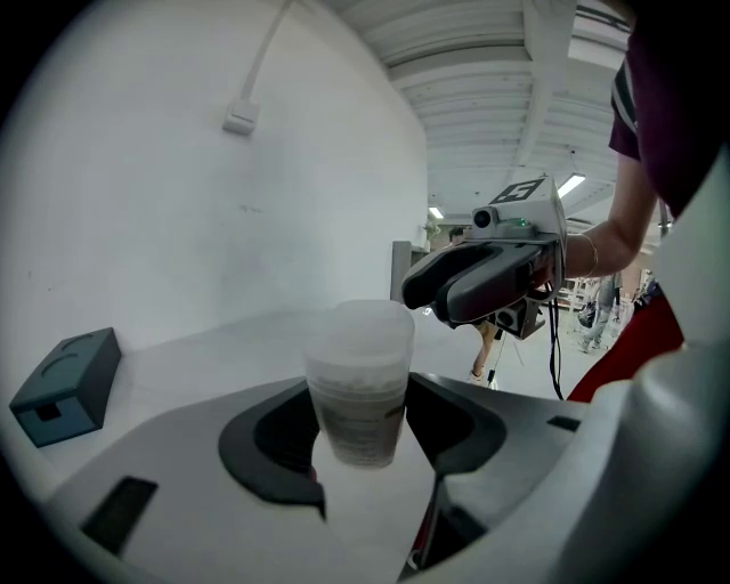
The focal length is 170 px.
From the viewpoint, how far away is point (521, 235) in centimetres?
11.6

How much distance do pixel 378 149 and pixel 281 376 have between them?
1.215m

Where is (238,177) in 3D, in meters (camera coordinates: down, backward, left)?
(-0.314, -0.360, 0.344)

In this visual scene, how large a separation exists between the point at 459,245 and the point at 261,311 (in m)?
0.543

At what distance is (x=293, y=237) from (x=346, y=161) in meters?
0.468

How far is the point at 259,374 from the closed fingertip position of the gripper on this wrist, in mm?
247

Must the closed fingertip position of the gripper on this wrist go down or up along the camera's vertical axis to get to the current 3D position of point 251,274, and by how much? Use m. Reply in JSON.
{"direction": "up", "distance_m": 0.103}

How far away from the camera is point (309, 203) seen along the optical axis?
577 mm

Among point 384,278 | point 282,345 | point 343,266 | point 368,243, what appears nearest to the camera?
point 282,345

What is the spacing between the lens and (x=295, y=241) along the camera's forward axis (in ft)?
1.832

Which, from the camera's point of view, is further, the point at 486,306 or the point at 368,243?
the point at 368,243

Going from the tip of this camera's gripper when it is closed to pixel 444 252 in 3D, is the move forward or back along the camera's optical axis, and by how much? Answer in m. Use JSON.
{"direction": "forward", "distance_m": 0.052}

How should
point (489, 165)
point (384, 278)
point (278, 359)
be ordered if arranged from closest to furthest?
point (278, 359) → point (384, 278) → point (489, 165)

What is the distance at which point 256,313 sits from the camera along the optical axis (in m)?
0.475

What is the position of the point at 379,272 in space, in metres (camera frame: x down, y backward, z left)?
(-0.123, -1.081, -0.093)

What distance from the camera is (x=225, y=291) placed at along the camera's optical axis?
0.391m

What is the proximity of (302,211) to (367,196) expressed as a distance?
449 millimetres

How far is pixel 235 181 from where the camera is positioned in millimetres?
356

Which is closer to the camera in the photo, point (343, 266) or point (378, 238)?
point (343, 266)

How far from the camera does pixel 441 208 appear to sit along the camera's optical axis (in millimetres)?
4493

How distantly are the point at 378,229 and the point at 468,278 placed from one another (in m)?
0.978

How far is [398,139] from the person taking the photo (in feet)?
3.572

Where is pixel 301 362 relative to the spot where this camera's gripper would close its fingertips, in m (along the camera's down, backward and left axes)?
(0.081, -0.193, 0.127)

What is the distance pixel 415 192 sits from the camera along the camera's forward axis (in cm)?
149.2

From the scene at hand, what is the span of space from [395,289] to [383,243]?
0.350 m

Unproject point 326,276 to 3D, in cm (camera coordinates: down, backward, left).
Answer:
(-6.2, -70.7, 15.8)

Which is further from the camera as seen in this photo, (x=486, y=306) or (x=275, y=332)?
(x=275, y=332)
